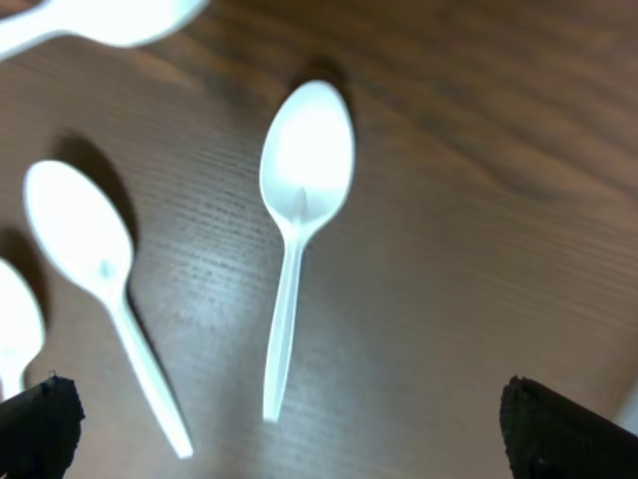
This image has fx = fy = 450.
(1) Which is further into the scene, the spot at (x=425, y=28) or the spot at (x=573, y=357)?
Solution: the spot at (x=573, y=357)
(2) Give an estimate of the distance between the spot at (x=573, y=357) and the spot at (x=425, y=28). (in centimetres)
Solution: 17.3 centimetres
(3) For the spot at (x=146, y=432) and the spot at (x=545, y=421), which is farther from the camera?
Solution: the spot at (x=146, y=432)
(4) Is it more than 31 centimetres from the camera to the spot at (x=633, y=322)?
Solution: no
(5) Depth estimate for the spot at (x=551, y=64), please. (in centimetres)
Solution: 18.8 centimetres
